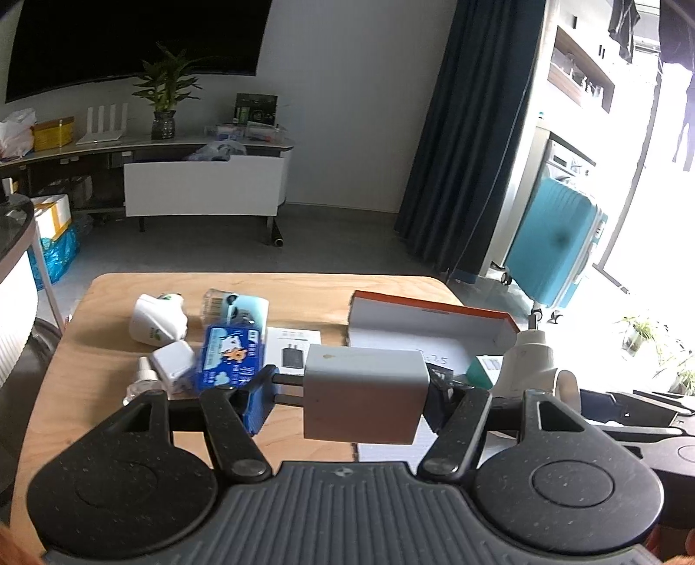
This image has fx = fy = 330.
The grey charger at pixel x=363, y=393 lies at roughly 11.5cm from the camera.
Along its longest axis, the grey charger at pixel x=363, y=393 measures 5.8cm.
